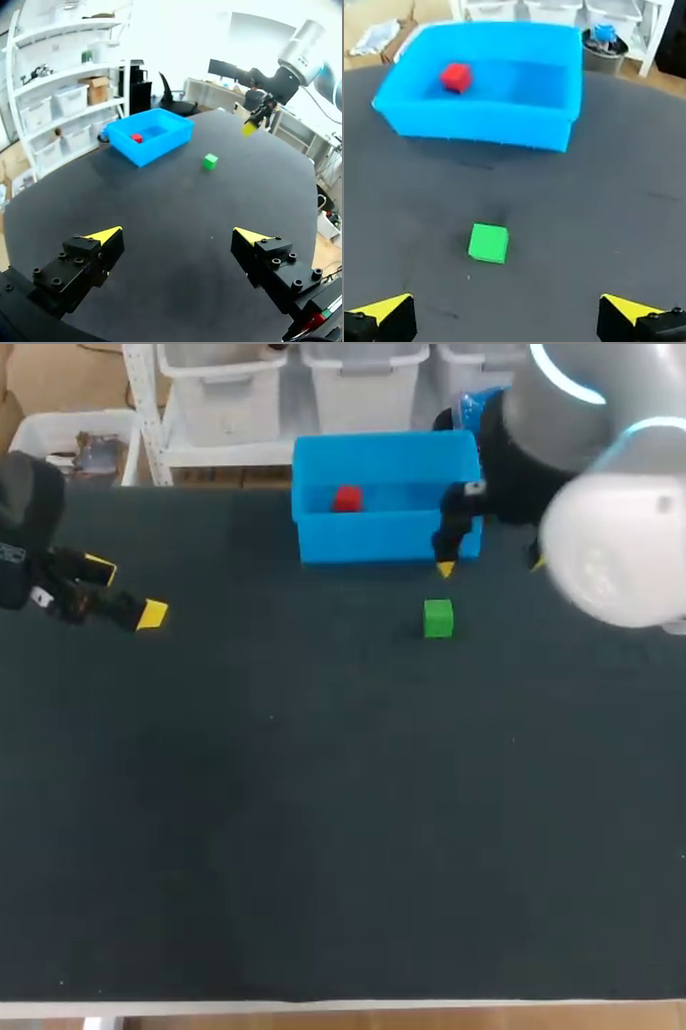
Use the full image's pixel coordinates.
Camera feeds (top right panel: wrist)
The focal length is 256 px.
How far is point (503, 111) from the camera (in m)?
0.224
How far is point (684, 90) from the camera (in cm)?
119.1
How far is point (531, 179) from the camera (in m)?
0.267
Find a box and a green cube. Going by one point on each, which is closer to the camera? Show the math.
Box: at (478, 121), depth: about 25.1 cm
Green cube: at (488, 245), depth: about 21.7 cm
Compare the depths: 21.7 < 25.1
Closer to the camera: green cube
